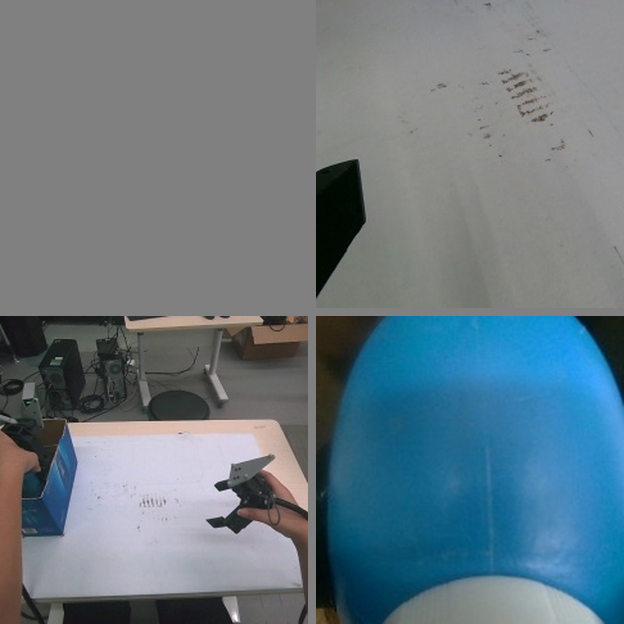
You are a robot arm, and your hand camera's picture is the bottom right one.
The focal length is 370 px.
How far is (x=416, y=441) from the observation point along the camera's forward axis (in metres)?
0.060

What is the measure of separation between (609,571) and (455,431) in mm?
34

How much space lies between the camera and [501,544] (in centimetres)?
5.8

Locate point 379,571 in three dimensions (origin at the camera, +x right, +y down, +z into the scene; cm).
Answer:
(-1.5, 1.7, 6.1)

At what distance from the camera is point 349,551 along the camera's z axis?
0.063 metres

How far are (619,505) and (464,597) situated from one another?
0.031 m

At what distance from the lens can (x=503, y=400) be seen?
0.201 ft

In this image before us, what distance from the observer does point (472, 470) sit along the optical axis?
0.196ft

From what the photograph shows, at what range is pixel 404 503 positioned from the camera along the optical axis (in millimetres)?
60

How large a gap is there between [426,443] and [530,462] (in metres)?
0.017

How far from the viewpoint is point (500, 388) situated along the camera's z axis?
0.061m

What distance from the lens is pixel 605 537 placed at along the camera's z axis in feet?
0.210

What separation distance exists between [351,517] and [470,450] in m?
0.024

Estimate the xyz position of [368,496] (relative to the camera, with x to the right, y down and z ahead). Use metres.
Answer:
(-0.017, 0.005, 0.062)

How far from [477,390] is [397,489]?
21 millimetres

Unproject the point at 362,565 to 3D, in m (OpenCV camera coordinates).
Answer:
(-0.018, 0.016, 0.062)

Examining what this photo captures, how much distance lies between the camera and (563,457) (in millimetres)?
62

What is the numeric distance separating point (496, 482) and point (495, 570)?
0.52 inches
